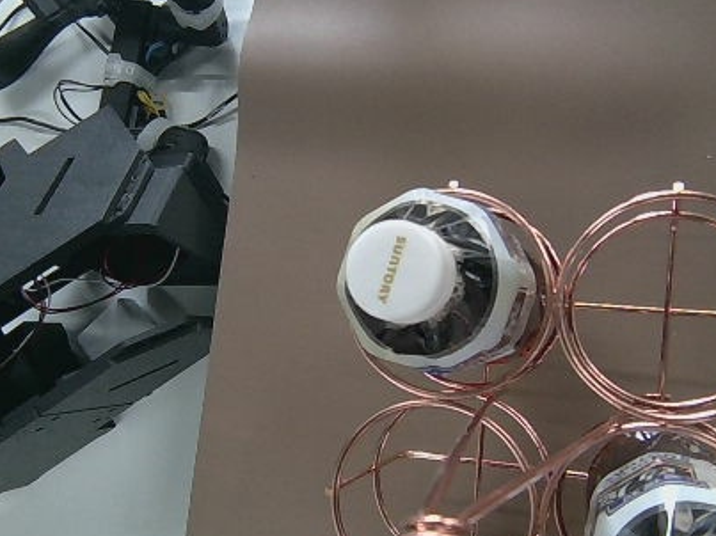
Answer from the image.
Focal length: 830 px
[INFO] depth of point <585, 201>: 0.49 meters.
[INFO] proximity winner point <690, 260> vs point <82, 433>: Point <690, 260>.
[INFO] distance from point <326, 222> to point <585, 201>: 0.16 meters.
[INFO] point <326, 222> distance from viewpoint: 0.52 meters.
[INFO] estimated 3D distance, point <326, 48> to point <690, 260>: 0.26 meters.
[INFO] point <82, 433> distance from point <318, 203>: 0.26 meters.
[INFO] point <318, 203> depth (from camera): 0.53 meters.
